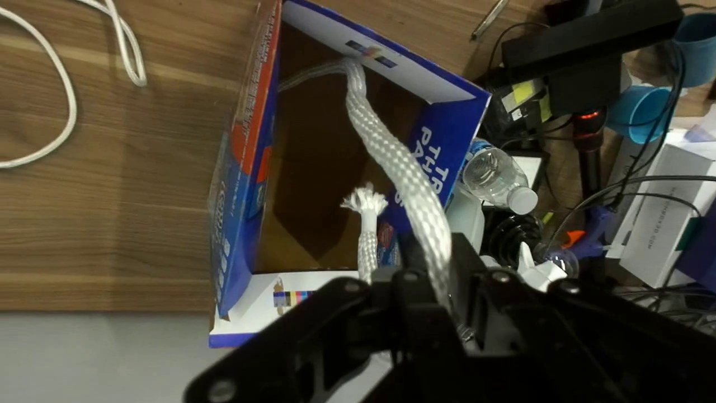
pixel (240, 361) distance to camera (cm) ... 9.0
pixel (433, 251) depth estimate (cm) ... 15.2
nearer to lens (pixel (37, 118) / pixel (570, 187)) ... pixel (37, 118)
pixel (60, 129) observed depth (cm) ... 43.3
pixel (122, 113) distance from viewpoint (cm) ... 44.3
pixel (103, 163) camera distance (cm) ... 45.9
